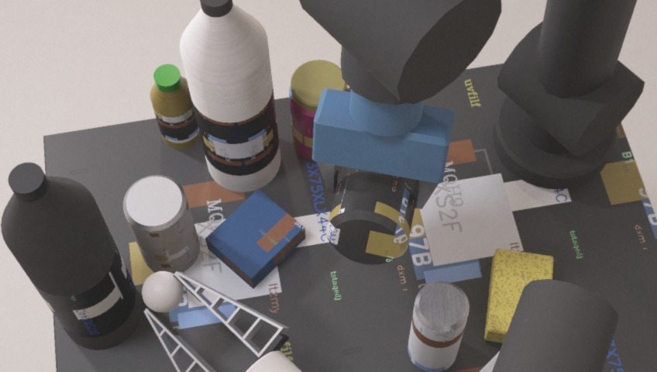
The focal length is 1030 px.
Question: What's the depth of the ball seen at (162, 291) in this frame? Tell me briefly.
Answer: Measured from the camera, the ball seen at (162, 291) is 978 millimetres away.

Question: Tell me how far into the scene the can seen at (437, 325) sits, measured from the camera. Tell me briefly.
Answer: The can seen at (437, 325) appears at a camera distance of 990 millimetres.

Question: At what distance from the camera does the bottle seen at (173, 108) appear? Tell me briefly.
Answer: The bottle seen at (173, 108) has a depth from the camera of 1166 millimetres.

Question: Give the depth of the jar seen at (372, 215) relative to the camera. Tell me briefly.
Answer: Along the camera's viewing axis, the jar seen at (372, 215) is 917 millimetres out.

Question: How far does the spot at pixel (398, 200) lie from the point of view of this shot? Tell me briefly.
Answer: The depth of the spot at pixel (398, 200) is 937 millimetres.

